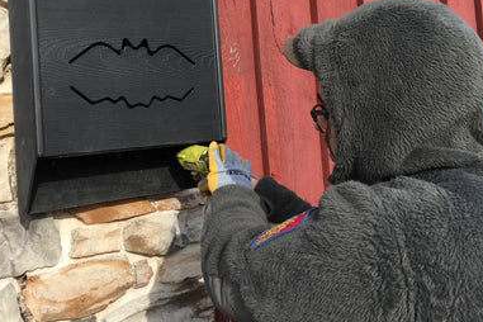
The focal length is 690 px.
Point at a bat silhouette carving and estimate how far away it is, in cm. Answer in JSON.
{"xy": [132, 74], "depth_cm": 141.1}
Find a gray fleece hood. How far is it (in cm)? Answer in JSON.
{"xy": [401, 88], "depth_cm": 114.5}
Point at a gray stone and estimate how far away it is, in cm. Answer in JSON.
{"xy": [10, 246], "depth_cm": 138.3}
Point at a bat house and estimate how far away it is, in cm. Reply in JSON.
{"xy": [107, 57], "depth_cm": 138.3}
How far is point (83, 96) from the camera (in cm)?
134.2
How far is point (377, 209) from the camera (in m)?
1.058
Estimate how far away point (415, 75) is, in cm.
113.6
